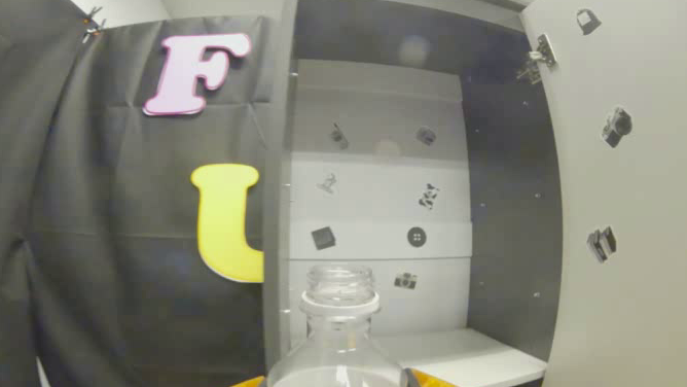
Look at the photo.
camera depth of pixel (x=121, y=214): 71 centimeters.
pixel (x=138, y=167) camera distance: 76 centimeters.
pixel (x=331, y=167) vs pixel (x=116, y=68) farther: Pixel (x=116, y=68).
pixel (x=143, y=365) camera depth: 63 centimeters.
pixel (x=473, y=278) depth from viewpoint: 62 centimeters.
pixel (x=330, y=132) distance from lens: 66 centimeters.
